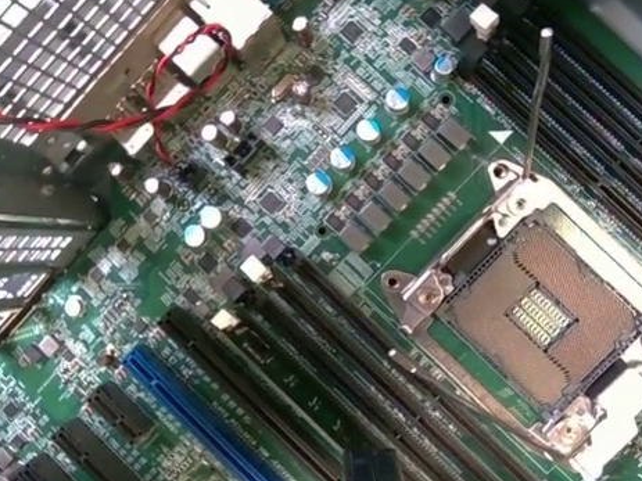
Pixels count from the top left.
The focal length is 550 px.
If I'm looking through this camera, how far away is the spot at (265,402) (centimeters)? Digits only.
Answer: 19.9
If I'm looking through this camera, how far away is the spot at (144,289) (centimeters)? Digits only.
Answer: 21.3
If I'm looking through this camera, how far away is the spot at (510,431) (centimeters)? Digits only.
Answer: 19.7
